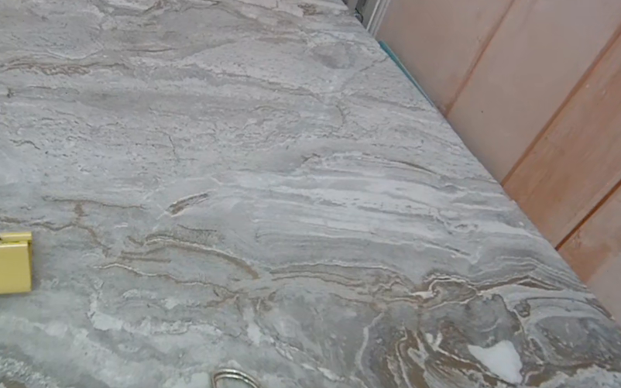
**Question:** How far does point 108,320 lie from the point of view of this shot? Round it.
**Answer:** About 8 inches

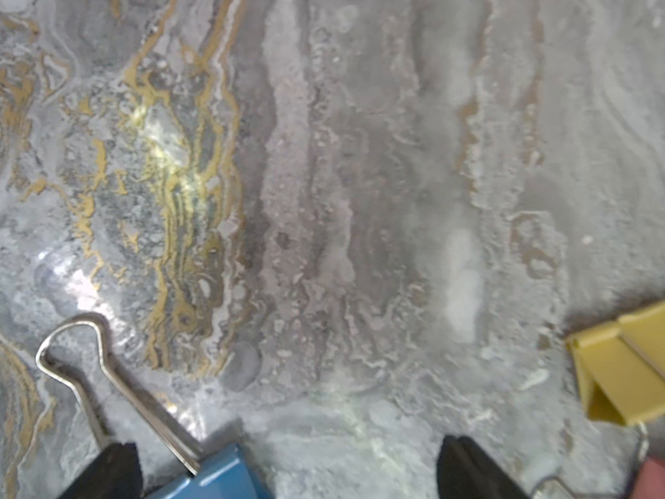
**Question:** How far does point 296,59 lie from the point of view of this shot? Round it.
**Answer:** About 4 inches

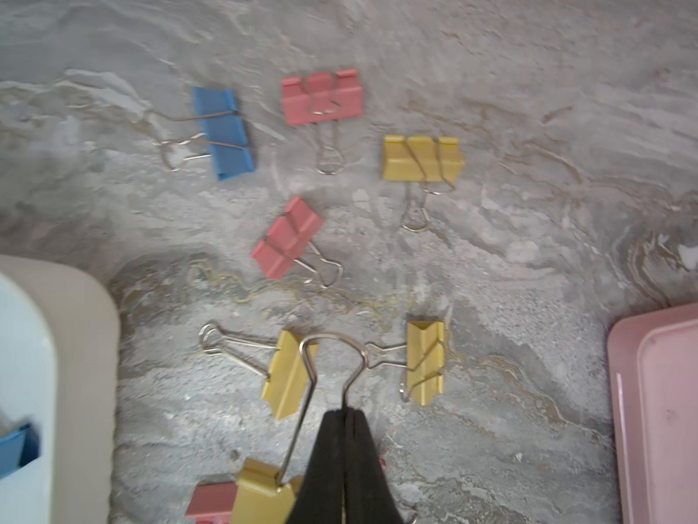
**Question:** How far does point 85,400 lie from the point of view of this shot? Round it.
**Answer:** About 7 inches

